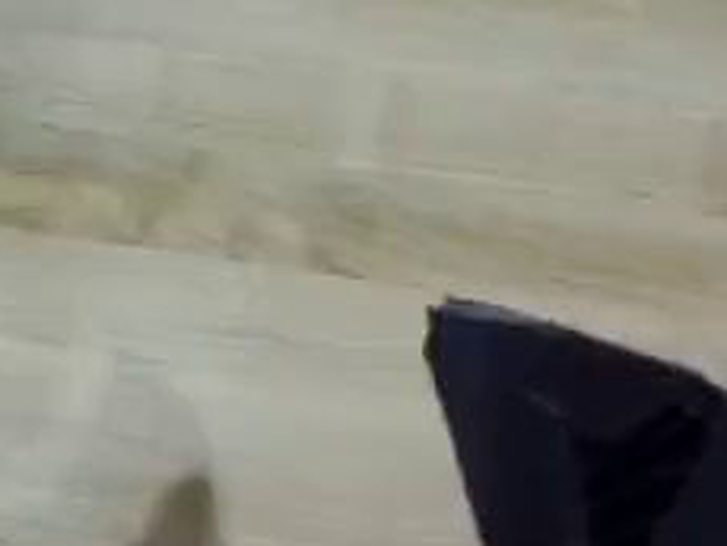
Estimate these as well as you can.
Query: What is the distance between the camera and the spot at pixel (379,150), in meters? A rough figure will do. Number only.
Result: 0.48
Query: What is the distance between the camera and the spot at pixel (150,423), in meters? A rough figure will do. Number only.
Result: 0.44
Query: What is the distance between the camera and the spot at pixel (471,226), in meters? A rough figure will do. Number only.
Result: 0.48
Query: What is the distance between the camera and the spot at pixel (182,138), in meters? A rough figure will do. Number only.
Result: 0.48
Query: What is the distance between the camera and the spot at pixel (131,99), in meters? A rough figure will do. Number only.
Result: 0.48
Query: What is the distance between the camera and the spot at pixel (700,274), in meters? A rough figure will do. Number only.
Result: 0.48
